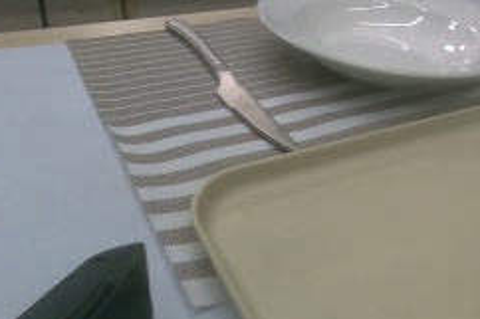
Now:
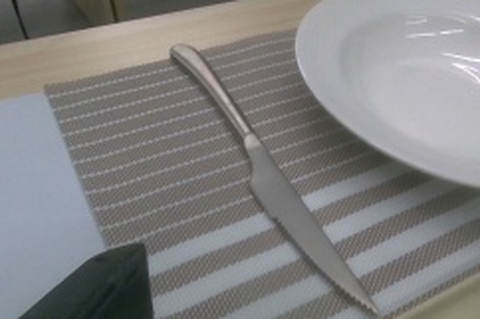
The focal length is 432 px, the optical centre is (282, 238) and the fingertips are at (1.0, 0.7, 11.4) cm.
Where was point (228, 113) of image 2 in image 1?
[206, 56]
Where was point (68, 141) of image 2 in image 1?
[80, 68]
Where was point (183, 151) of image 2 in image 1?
[170, 75]
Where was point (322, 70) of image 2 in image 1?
[279, 16]
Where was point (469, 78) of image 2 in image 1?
[395, 38]
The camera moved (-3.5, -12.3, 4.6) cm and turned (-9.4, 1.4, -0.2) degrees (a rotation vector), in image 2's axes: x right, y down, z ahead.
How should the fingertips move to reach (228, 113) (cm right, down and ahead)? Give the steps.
In image 1: (206, 56)
Lens distortion: small
Corrected for the turn = (206, 56) rotated by (9.4, -1.4, 0.2) degrees = (189, -36)
Disparity in y = -36 - 113 = -149 px
Pixels from centre = -36 - 238 = -274 px
Depth = (focal length * move down - pixels from centre * move ahead) / disparity = (432 * (-12.3) - (-274) * 4.6) / (-149) = (-5313.6 - (-1260.4)) / (-149) = -4053.2 / (-149) = 27.2 cm
Right of the camera = (x - centre x) * depth / focal length = (228 - 282) * 27.2 / 432 = -3.4 cm
Down from the camera = (y - centre y) * depth / focal length = (113 - 238) * 27.2 / 432 = -7.9 cm
From the fingertips = (right, down, depth) - fingertips = (-3.4, -7.9, 27.2) - (1.0, 0.7, 11.4) = (-4.4, -8.6, 15.8) cm
Between the fingers? no
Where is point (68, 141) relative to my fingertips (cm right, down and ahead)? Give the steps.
In image 1: (80, 68)
Lens distortion: small
Corrected for the turn = (80, 68) rotated by (9.4, -1.4, 0.2) degrees = (50, -24)
Disparity in y = -24 - 141 = -165 px
Pixels from centre = -24 - 238 = -262 px
Depth = (focal length * move down - pixels from centre * move ahead) / disparity = (432 * (-12.3) - (-262) * 4.6) / (-165) = (-5313.6 - (-1205.2)) / (-165) = -4108.4 / (-165) = 24.9 cm
Right of the camera = (x - centre x) * depth / focal length = (68 - 282) * 24.9 / 432 = -12.3 cm
Down from the camera = (y - centre y) * depth / focal length = (141 - 238) * 24.9 / 432 = -5.6 cm
From the fingertips = (right, down, depth) - fingertips = (-12.3, -5.6, 24.9) - (1.0, 0.7, 11.4) = (-13.3, -6.3, 13.5) cm
Between the fingers? no
